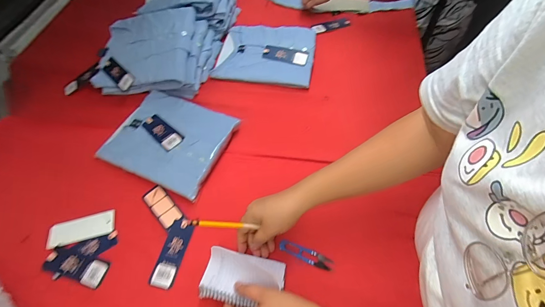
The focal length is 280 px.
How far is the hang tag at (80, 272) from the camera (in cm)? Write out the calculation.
Edge pixels: (45, 260), (105, 275)
Physical span ≈ 11.5 cm
Span in the image = √((105 − 45)² + (275 − 260)²) = 62 px
Distance from the camera = focal length × physical span ÷ span in the image = 280 × 11.5 ÷ 62 = 51.9 cm
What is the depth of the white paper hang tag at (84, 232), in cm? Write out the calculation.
Edge pixels: (47, 238), (115, 220)
Physical span ≈ 13.8 cm
Span in the image = √((115 − 47)² + (238 − 220)²) = 70 px
Distance from the camera = focal length × physical span ÷ span in the image = 280 × 13.8 ÷ 70 = 55.2 cm
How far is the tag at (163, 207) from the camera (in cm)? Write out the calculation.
Edge pixels: (150, 190), (174, 222)
Physical span ≈ 8.3 cm
Span in the image = √((174 − 150)² + (222 − 190)²) = 40 px
Distance from the camera = focal length × physical span ÷ span in the image = 280 × 8.3 ÷ 40 = 58.1 cm
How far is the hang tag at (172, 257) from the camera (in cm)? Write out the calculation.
Edge pixels: (183, 218), (156, 287)
Physical span ≈ 13.7 cm
Span in the image = √((183 − 156)² + (287 − 218)²) = 74 px
Distance from the camera = focal length × physical span ÷ span in the image = 280 × 13.7 ÷ 74 = 51.8 cm
